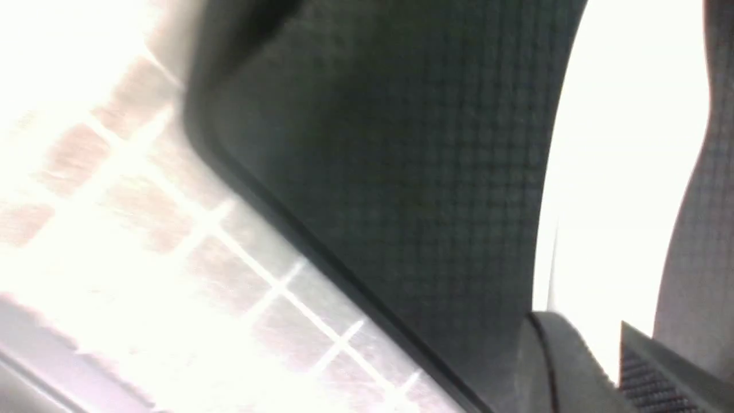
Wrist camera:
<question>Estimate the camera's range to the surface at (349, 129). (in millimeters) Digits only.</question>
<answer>275</answer>
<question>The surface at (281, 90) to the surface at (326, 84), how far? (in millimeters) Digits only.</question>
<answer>23</answer>
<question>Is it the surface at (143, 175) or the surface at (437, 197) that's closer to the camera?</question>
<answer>surface at (143, 175)</answer>
